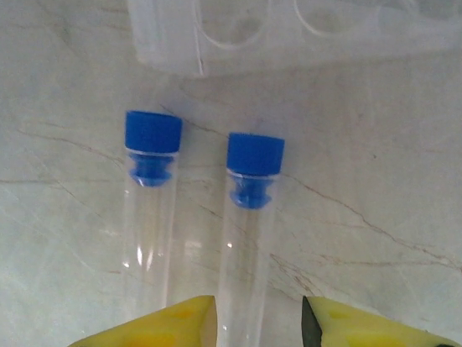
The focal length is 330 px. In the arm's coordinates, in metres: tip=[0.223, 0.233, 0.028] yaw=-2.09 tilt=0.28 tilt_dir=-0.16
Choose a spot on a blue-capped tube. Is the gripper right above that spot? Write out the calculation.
Blue-capped tube: at (251, 238)
Going straight down, the gripper lands at: (264, 283)
Offset right in the image ≈ -0.004 m
Offset up in the image ≈ 0.016 m
Image right, in the arm's axes = (cos(yaw), sin(yaw)) = (cos(-2.09), sin(-2.09)) = (-0.496, -0.868)
Image up, in the arm's axes = (-sin(yaw), cos(yaw)) = (0.868, -0.496)
Move = offset right × image right + offset up × image up = -0.004 × (-0.496, -0.868) + 0.016 × (0.868, -0.496) = (0.016, -0.004) m
Target = tip + move = (0.223, 0.233) + (0.016, -0.004) = (0.239, 0.229) m
Distance to move = √(0.016² + (-0.004)²) = 0.016 m
Lined up (within 0.02 m)? 0.016 < 0.02, so yes
